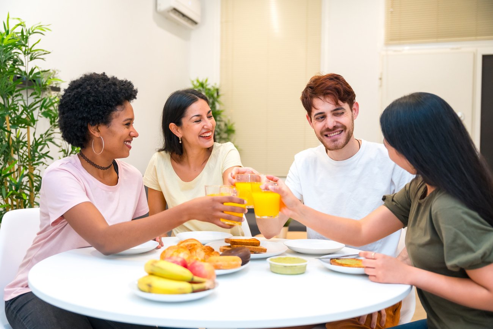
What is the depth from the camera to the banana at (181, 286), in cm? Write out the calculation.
Edge pixels: (137, 282), (213, 288)
True size across the line of sight ~ 17.5 cm
Apparent size = sqrt((213 - 137)**2 + (288 - 282)**2) = 76 px
Focal length ~ 420 px
Distance = focal length * true size / apparent size = 420 * 17.5 / 76 = 96.7 cm
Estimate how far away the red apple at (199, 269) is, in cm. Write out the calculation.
Edge pixels: (186, 267), (215, 274)
True size across the line of sight ~ 7.3 cm
Apparent size = sqrt((215 - 186)**2 + (274 - 267)**2) = 30 px
Distance = focal length * true size / apparent size = 420 * 7.3 / 30 = 102.2 cm
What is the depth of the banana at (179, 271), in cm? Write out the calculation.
Edge pixels: (144, 264), (206, 279)
True size across the line of sight ~ 15.0 cm
Apparent size = sqrt((206 - 144)**2 + (279 - 264)**2) = 64 px
Distance = focal length * true size / apparent size = 420 * 15.0 / 64 = 98.4 cm
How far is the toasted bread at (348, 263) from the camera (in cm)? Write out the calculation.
Edge pixels: (330, 261), (362, 263)
True size across the line of sight ~ 10.1 cm
Apparent size = sqrt((362 - 330)**2 + (263 - 261)**2) = 32 px
Distance = focal length * true size / apparent size = 420 * 10.1 / 32 = 132.6 cm
